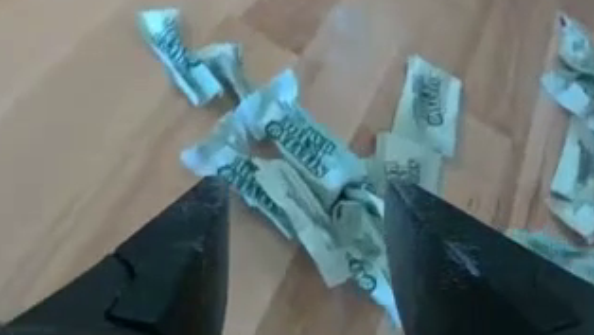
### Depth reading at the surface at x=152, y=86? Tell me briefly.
Looks like 28.1 cm.

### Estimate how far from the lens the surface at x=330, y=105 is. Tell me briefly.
Somewhere near 31.3 cm.

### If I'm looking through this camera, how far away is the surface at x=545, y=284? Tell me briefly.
About 7.2 cm.

